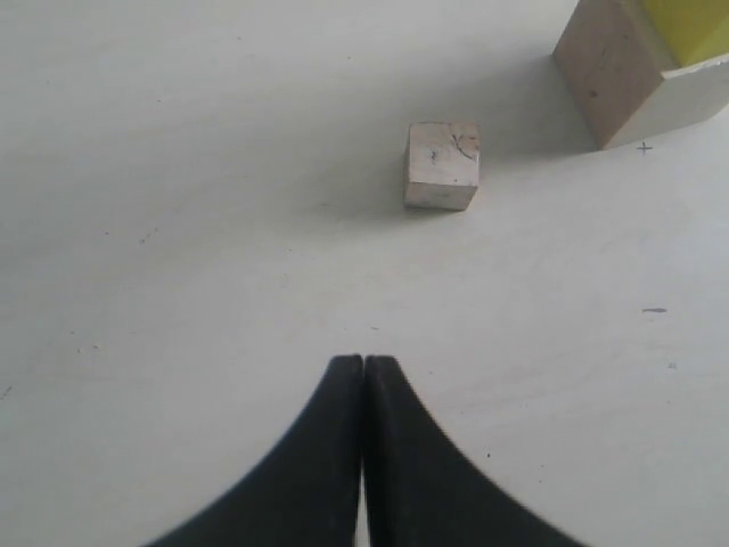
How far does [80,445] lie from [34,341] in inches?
2.61

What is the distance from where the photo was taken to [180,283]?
13.28 inches

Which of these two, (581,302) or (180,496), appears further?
(581,302)

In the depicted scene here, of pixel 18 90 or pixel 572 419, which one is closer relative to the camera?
pixel 572 419

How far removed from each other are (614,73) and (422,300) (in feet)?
0.564

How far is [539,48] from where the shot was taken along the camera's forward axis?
0.387 m

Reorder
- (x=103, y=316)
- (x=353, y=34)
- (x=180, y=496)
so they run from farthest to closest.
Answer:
(x=353, y=34) → (x=103, y=316) → (x=180, y=496)

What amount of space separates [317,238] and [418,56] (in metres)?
0.147

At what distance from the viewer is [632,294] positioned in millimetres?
334

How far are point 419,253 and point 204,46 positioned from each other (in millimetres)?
208

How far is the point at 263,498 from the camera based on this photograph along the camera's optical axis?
0.220 feet

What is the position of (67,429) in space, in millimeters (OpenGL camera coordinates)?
(-162, -100, -312)

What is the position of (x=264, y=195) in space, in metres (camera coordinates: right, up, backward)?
(-0.062, 0.033, -0.355)

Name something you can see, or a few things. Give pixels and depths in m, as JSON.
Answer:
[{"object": "small cube", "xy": [444, 165], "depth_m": 0.318}]

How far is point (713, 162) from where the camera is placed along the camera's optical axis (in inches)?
14.20

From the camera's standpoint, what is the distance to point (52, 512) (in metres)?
0.299

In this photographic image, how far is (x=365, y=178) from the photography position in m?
0.358

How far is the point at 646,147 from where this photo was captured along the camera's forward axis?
364 mm
